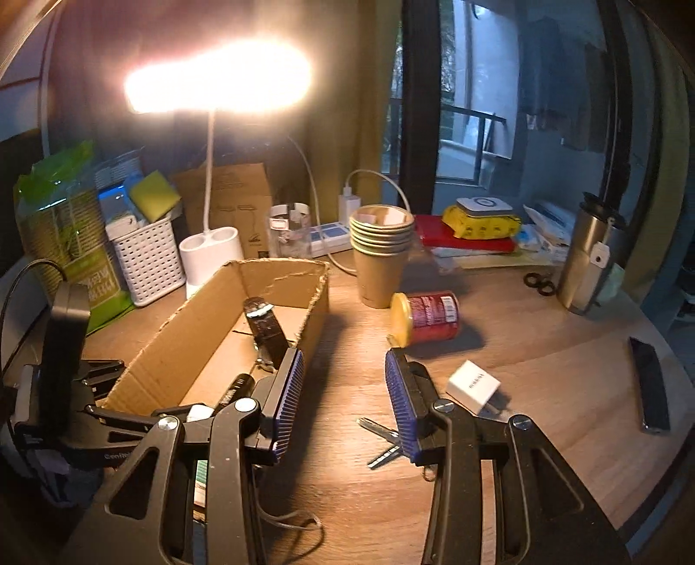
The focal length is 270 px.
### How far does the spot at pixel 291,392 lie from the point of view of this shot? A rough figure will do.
0.09 m.

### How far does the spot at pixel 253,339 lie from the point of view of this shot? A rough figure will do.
0.28 m.

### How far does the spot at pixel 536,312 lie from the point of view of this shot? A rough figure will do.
0.30 m.

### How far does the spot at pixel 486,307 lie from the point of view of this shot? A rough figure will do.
0.32 m.

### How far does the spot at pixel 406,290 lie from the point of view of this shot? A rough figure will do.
0.36 m.

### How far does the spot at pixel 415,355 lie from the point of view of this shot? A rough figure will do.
0.26 m.

